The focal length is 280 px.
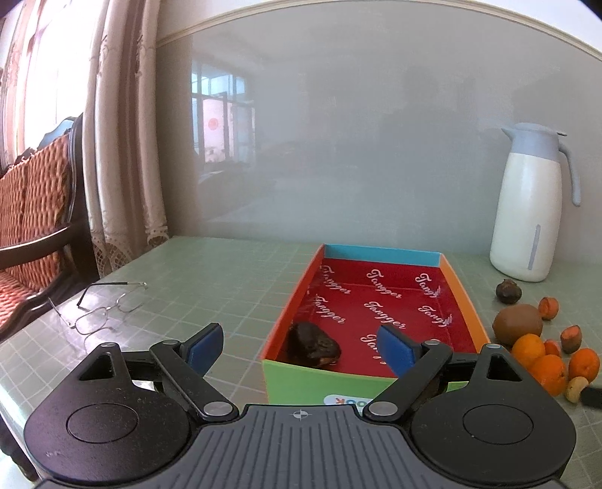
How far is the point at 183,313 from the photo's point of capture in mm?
326

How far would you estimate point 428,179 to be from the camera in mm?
486

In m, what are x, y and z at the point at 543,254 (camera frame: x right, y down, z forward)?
(0.406, -0.010, 0.341)

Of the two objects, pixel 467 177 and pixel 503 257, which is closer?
pixel 503 257

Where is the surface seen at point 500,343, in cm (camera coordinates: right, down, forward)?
(22.1, 9.2, 24.4)

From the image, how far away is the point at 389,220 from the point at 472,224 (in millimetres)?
175

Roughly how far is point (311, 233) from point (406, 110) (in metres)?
0.321

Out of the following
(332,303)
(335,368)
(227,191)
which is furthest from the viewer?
(227,191)

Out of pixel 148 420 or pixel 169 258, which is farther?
pixel 169 258

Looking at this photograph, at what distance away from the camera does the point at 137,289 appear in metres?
0.383

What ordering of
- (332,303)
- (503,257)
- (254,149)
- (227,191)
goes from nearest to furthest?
(332,303)
(503,257)
(254,149)
(227,191)

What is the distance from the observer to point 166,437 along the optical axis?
4.7cm

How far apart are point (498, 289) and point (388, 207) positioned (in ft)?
0.890

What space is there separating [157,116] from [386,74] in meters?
0.560

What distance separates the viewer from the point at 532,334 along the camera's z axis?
0.202m

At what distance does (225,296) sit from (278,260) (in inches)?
5.58

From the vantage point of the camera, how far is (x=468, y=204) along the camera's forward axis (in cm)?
47.7

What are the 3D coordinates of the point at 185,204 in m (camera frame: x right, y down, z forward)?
(-0.291, -0.141, 0.657)

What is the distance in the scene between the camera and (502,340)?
9.36 inches

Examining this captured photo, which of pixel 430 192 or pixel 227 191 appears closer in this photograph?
pixel 430 192

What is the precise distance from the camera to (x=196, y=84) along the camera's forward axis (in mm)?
541

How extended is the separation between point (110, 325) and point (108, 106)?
51.4 cm

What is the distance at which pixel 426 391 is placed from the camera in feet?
0.233
